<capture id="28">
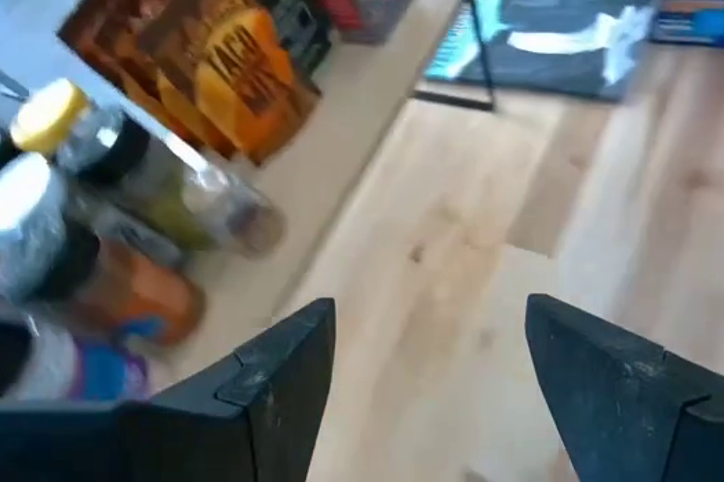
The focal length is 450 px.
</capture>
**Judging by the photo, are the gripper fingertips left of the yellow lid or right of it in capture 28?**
Right.

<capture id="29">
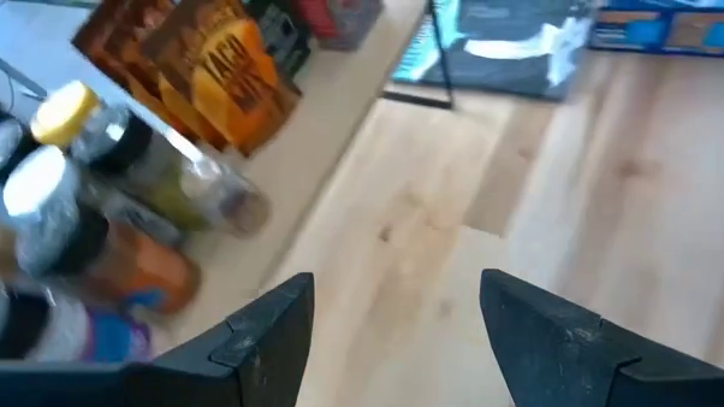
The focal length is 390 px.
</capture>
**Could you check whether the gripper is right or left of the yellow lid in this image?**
Right.

